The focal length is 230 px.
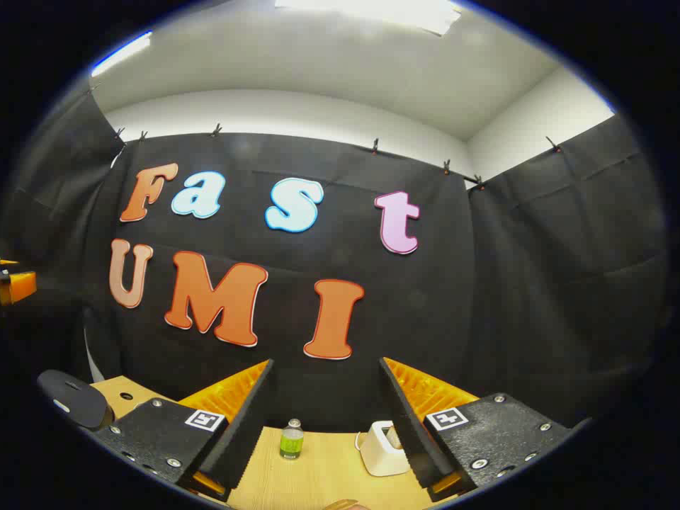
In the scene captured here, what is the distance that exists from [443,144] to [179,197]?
111.46 inches

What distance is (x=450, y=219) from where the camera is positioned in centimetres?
94.6

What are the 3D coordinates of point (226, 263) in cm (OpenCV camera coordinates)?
(-37.4, 2.9, 68.2)

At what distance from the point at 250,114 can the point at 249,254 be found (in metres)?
2.098

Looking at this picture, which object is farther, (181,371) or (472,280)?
(472,280)

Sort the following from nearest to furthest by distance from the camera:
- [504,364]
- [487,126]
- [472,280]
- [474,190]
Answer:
[504,364]
[472,280]
[474,190]
[487,126]

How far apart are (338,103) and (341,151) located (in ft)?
6.424

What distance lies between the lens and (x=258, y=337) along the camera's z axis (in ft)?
2.143

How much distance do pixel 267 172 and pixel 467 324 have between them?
106.5 cm

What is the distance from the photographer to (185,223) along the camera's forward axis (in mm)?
692

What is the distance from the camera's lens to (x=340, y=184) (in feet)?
2.829

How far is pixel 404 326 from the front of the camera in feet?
2.436

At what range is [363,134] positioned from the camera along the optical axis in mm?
2053

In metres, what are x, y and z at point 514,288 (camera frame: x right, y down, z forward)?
(0.681, 0.140, 0.678)

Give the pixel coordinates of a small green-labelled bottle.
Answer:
(291,439)

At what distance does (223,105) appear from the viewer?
1717 mm

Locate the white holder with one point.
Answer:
(384, 448)

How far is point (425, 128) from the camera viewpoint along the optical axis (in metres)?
2.322

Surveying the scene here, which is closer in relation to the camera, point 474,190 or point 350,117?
point 474,190
